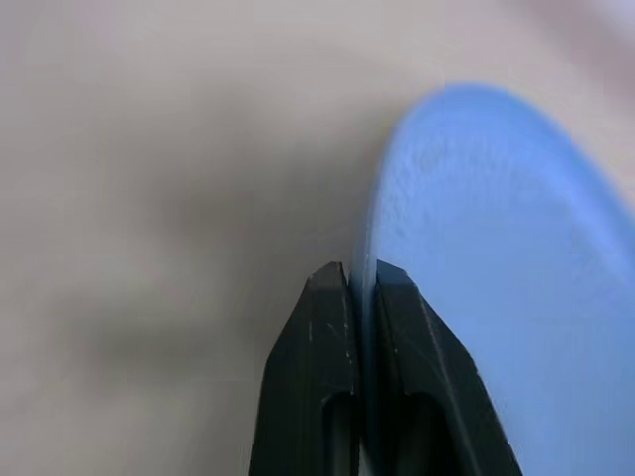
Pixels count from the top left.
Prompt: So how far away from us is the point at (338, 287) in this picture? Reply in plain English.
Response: Estimated at 7.8 cm.

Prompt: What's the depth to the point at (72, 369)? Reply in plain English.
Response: The point at (72, 369) sits about 9.8 cm away.

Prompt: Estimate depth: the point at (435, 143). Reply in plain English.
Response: I'd say 14.6 cm.

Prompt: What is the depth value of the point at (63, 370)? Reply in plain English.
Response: It's 9.7 cm away.

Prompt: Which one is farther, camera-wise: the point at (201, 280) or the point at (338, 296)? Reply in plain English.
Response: The point at (201, 280) is the more distant one.

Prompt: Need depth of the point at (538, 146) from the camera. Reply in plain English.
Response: Approximately 18.3 cm.

